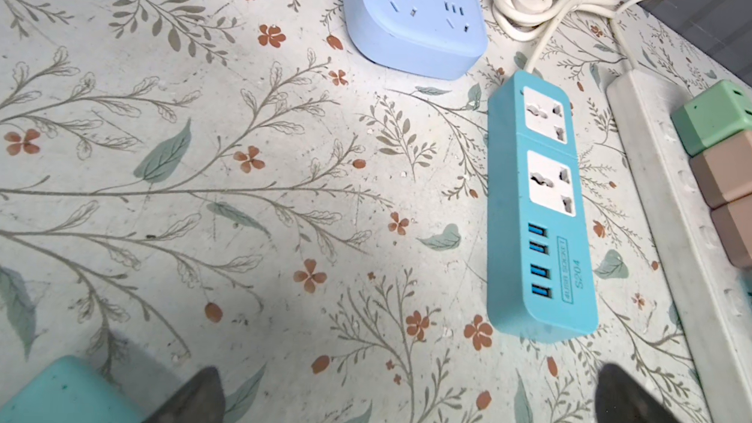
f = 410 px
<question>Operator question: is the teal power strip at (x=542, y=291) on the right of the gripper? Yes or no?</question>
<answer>yes</answer>
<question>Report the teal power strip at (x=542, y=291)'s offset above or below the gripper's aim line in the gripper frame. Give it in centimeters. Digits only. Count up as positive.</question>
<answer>-6.3</answer>
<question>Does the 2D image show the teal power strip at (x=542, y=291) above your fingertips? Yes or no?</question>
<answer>yes</answer>
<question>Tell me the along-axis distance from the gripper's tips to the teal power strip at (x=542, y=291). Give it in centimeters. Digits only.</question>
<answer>9.5</answer>
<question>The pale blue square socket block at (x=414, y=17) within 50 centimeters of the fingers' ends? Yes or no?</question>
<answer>yes</answer>
